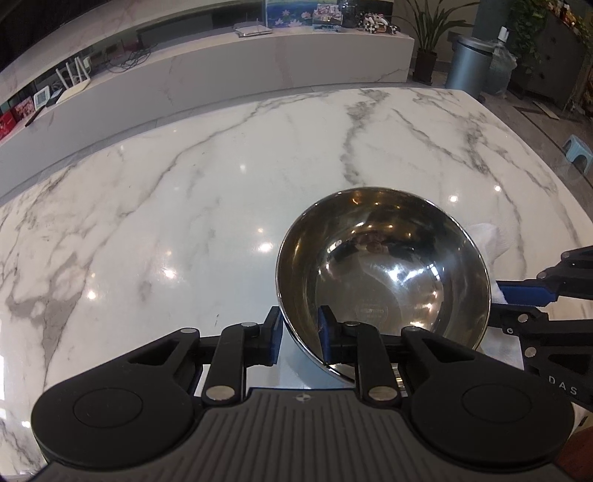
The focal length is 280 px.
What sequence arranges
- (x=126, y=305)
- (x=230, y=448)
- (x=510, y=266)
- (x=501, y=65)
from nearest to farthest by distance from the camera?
1. (x=230, y=448)
2. (x=126, y=305)
3. (x=510, y=266)
4. (x=501, y=65)

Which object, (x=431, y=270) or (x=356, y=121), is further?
(x=356, y=121)

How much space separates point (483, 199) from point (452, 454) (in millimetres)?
320

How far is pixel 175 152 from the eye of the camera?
1.034 ft

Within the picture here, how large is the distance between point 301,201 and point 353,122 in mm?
168

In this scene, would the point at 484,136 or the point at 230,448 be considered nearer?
the point at 230,448

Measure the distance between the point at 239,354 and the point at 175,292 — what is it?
0.513 ft

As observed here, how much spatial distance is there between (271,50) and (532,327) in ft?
4.412

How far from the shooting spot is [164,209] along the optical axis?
0.261m

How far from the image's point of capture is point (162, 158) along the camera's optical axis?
1.014ft

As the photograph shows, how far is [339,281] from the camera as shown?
0.164m

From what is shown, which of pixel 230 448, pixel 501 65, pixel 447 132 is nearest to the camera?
pixel 230 448

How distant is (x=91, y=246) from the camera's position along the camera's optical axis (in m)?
0.234

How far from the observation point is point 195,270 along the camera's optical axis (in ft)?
0.731

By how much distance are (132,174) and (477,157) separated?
469mm

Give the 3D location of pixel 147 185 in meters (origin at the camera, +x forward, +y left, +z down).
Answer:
(0.282, 0.180, -0.072)

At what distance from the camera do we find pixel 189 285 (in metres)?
0.215

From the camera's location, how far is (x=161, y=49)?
3.283 ft

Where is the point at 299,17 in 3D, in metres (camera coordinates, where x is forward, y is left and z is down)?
(1.069, 0.010, -1.186)

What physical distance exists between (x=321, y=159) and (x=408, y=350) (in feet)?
0.844

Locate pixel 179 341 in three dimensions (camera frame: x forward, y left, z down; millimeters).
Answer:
(85, 42, 33)

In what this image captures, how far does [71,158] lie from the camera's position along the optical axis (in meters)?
1.001

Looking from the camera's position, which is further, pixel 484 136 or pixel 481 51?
pixel 481 51
